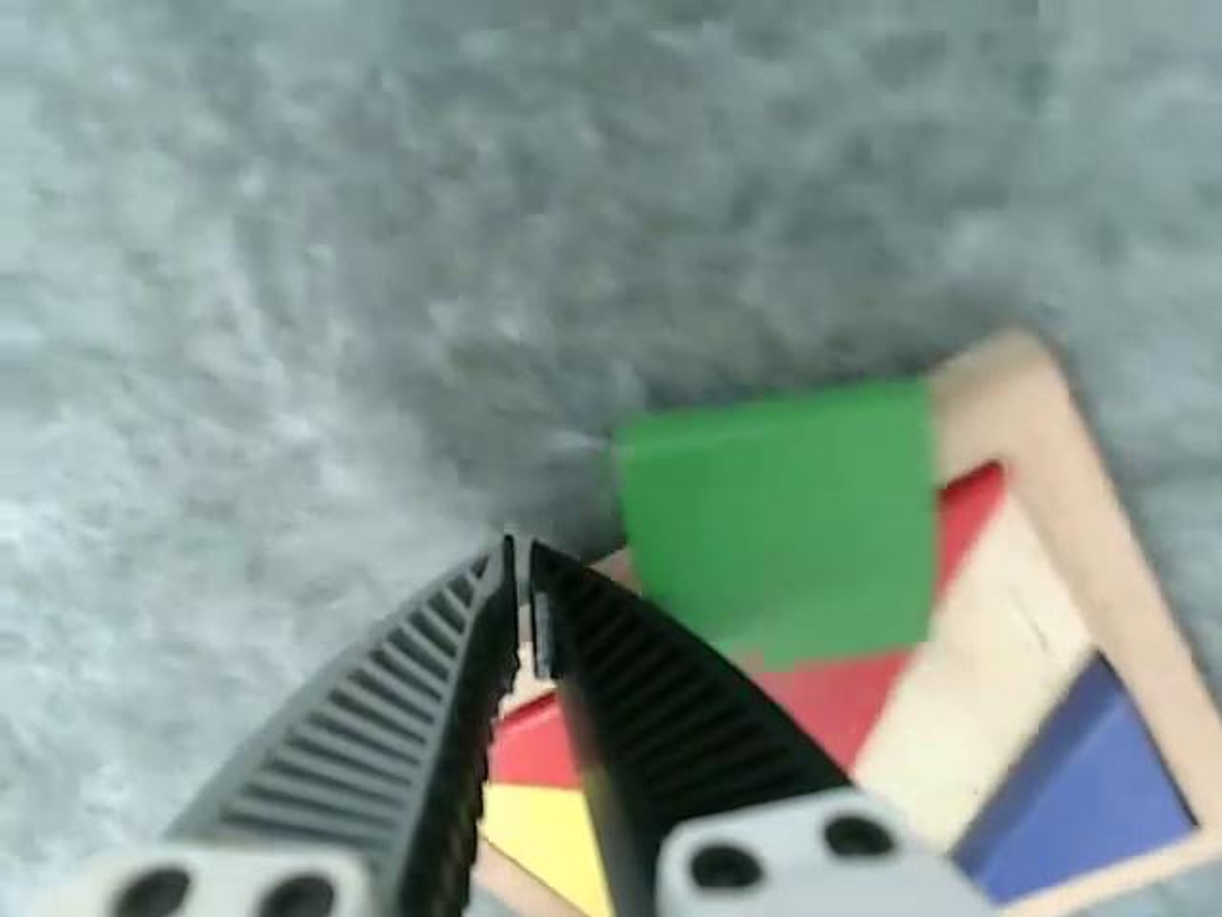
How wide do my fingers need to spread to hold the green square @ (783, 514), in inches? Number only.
1.5

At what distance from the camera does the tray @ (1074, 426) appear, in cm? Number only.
11.1

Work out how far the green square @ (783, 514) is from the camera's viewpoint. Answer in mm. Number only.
110

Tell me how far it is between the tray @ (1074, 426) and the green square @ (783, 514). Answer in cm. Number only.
3.9

